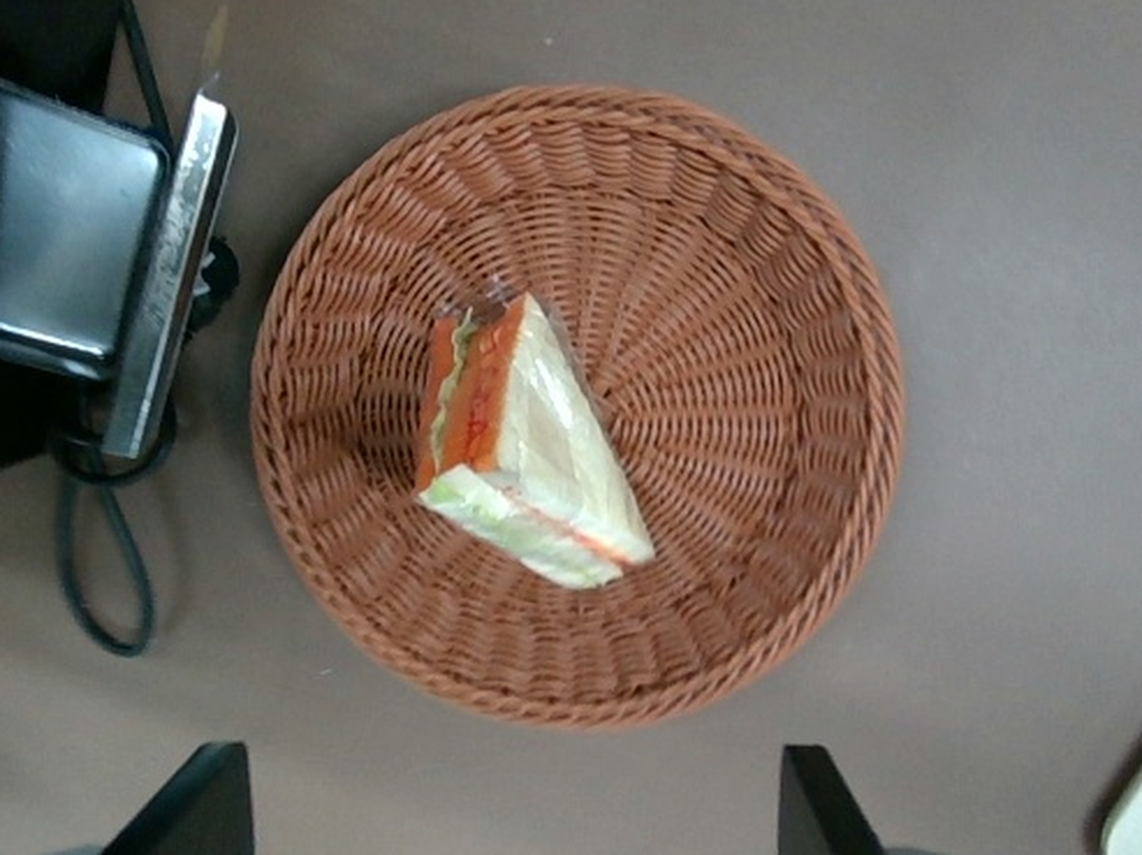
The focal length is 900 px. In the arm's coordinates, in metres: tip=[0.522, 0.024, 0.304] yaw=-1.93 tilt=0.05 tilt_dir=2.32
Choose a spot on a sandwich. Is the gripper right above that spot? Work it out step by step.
Sandwich: at (524, 448)
Spot straight below the gripper: (566, 498)
Gap right in the picture ≈ -0.015 m
Gap up in the picture ≈ 0.024 m
Picture right, in the arm's axes = (cos(yaw), sin(yaw)) = (cos(-1.93), sin(-1.93)) = (-0.352, -0.936)
Picture up, in the arm's axes = (-sin(yaw), cos(yaw)) = (0.936, -0.352)
Move = gap right * picture right + gap up * picture up = -0.015 * (-0.352, -0.936) + 0.024 * (0.936, -0.352) = (0.028, 0.006) m
New position = tip + move = (0.522, 0.024) + (0.028, 0.006) = (0.550, 0.030) m
Distance to move = sqrt(0.028^2 + 0.006^2) = 0.029 m
Lined up (within 0.02 m)? 0.029 >= 0.02, so no
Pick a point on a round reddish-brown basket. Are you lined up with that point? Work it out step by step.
Round reddish-brown basket: at (767, 367)
Spot straight below the gripper: (566, 498)
Gap right in the picture ≈ 0.094 m
Gap up in the picture ≈ 0.044 m
Picture right, in the arm's axes = (cos(yaw), sin(yaw)) = (cos(-1.93), sin(-1.93)) = (-0.352, -0.936)
Picture up, in the arm's axes = (-sin(yaw), cos(yaw)) = (0.936, -0.352)
Move = gap right * picture right + gap up * picture up = 0.094 * (-0.352, -0.936) + 0.044 * (0.936, -0.352) = (0.008, -0.103) m
New position = tip + move = (0.522, 0.024) + (0.008, -0.103) = (0.530, -0.079) m
Distance to move = sqrt(0.008^2 + (-0.103)^2) = 0.103 m
Lined up (within 0.02 m)? 0.103 >= 0.02, so no
